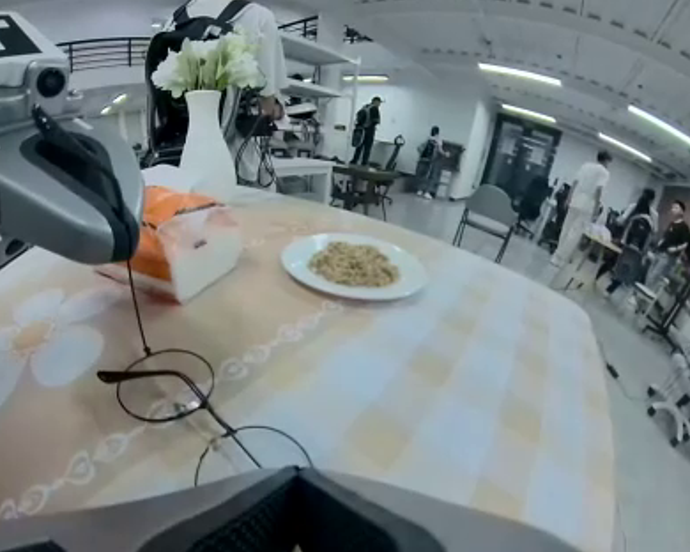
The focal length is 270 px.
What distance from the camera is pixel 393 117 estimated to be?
4666 mm

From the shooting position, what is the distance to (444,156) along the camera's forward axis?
5026 millimetres

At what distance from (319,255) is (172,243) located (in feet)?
0.481

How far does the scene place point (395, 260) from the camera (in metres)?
0.306

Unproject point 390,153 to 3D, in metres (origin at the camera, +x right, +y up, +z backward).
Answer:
(0.806, 2.162, -4.648)

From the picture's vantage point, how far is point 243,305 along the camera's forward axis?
21.0cm

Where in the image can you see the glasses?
(197, 398)

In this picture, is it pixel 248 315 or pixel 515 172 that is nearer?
pixel 248 315

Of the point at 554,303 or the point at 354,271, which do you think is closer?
the point at 354,271

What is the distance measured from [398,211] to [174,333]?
4219 millimetres

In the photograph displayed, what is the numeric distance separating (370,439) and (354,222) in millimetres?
383

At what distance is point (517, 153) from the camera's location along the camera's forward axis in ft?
15.443

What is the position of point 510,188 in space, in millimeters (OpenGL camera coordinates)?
(3196, 1786, -4885)

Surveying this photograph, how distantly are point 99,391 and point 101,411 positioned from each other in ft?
0.055

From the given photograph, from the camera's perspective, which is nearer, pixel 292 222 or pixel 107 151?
pixel 107 151

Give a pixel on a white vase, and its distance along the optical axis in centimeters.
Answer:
(209, 149), 42.1 centimeters

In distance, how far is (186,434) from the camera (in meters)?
0.103

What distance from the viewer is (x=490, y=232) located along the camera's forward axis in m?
2.485

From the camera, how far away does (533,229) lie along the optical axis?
14.680 feet
